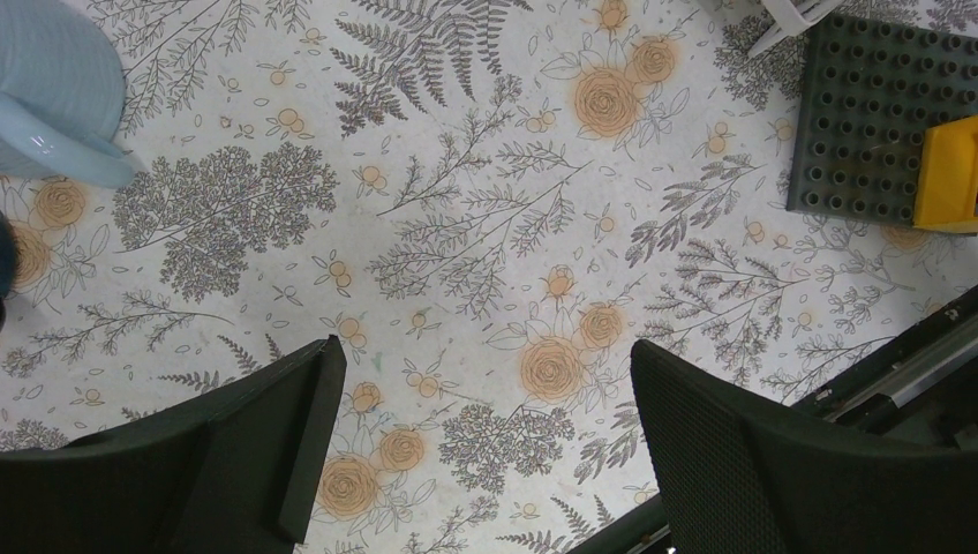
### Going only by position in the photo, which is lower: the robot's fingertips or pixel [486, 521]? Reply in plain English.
In the photo, pixel [486, 521] appears lower than the robot's fingertips.

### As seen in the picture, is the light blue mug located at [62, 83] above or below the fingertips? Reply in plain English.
In the picture, the light blue mug located at [62, 83] is above the fingertips.

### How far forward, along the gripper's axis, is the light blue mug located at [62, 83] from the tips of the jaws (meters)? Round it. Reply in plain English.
For the fingertips to be even with the light blue mug located at [62, 83], the arm must advance 0.15 m.

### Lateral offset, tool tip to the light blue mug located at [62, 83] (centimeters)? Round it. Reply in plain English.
To be in line with the light blue mug located at [62, 83], the fingertips should slide 21 cm left.

